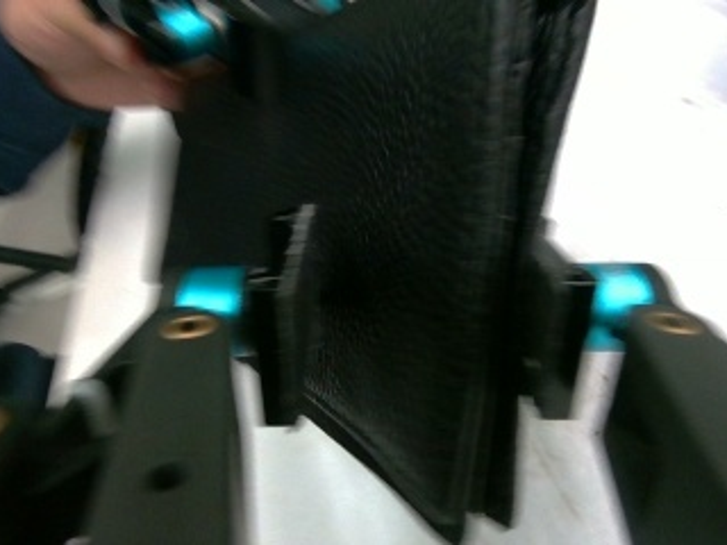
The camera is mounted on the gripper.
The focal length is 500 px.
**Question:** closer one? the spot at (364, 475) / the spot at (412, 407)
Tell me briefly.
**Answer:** The spot at (412, 407) is in front.

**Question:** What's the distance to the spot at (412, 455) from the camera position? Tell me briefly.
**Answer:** It's 11 centimetres away.

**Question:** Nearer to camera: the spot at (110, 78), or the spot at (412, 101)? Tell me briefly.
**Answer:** The spot at (412, 101) is nearer.

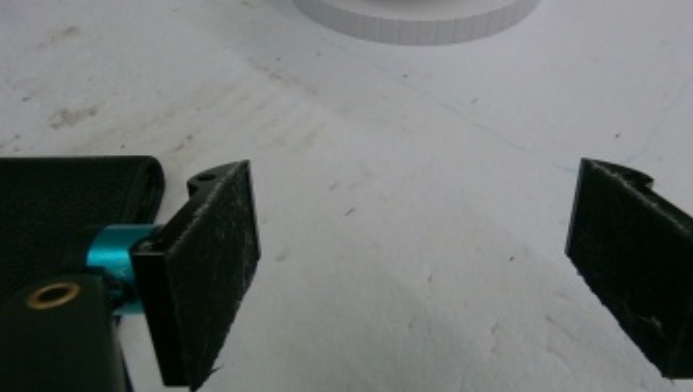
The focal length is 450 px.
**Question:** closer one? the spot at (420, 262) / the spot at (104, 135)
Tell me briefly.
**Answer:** The spot at (420, 262) is in front.

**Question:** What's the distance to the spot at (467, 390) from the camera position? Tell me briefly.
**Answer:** It's 14 centimetres away.

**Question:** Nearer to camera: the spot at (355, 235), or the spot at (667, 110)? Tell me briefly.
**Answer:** The spot at (355, 235) is nearer.

